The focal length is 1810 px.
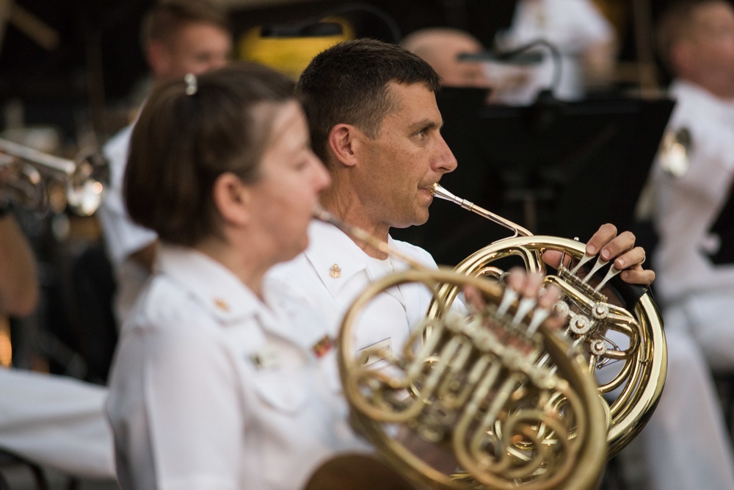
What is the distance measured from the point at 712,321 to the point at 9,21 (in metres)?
5.05

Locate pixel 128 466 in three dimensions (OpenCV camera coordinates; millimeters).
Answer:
(-391, 362, 2975)

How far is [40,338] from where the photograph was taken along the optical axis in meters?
9.80

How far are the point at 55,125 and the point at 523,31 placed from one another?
5.64 meters

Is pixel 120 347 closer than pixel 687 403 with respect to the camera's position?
Yes

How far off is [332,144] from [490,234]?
0.85 m

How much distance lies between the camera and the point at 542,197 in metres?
5.35

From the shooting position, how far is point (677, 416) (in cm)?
661

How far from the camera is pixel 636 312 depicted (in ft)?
12.2

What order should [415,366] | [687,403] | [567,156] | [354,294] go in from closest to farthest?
[415,366], [354,294], [567,156], [687,403]

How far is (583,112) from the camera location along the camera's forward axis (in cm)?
529

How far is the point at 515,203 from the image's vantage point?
5.36 metres

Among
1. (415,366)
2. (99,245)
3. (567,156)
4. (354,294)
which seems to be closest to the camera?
(415,366)

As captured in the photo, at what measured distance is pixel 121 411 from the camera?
2793 millimetres

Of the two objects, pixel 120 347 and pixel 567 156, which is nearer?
pixel 120 347

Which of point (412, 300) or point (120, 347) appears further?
point (412, 300)

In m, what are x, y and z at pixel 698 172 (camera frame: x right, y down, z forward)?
(1.37, -0.30, 7.51)

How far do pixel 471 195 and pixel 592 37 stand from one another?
20.9ft

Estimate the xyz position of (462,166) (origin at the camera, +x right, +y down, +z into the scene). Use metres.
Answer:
(0.26, -0.22, 5.00)

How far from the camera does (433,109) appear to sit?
13.0 ft

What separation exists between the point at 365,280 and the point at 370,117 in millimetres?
354

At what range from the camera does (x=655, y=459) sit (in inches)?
259

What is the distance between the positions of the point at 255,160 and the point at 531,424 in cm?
61
